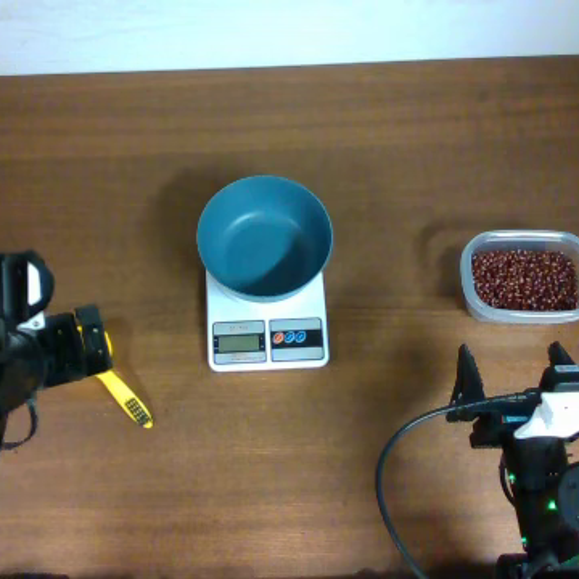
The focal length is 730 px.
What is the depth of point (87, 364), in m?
0.700
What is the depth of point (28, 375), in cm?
60.1
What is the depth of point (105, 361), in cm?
69.9
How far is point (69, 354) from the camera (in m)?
0.679
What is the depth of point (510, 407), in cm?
70.0
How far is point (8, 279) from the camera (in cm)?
57.7
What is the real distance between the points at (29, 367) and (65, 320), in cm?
8.1
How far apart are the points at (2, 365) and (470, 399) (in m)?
0.430
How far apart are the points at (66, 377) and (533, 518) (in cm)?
44.6
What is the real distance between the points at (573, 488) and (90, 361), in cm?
43.8
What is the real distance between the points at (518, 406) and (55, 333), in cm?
44.2
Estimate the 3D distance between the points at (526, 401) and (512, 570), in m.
0.155
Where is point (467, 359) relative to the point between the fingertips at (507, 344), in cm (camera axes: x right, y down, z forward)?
-5.0, 1.3, -2.7
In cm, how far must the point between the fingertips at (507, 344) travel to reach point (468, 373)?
7.3
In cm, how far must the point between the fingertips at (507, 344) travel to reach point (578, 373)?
7.4
